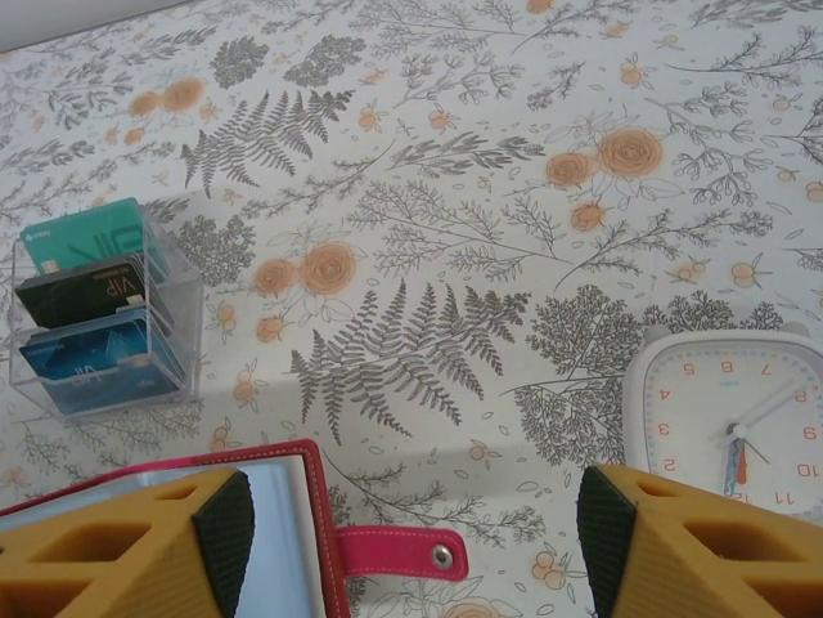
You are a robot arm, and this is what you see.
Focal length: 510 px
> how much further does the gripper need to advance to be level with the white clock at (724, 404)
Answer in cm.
11.8
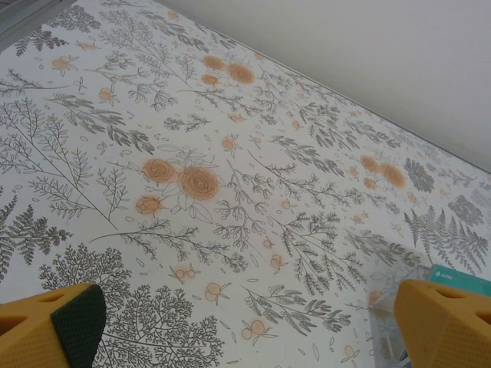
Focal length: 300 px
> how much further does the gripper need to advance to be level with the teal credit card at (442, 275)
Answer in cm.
13.7
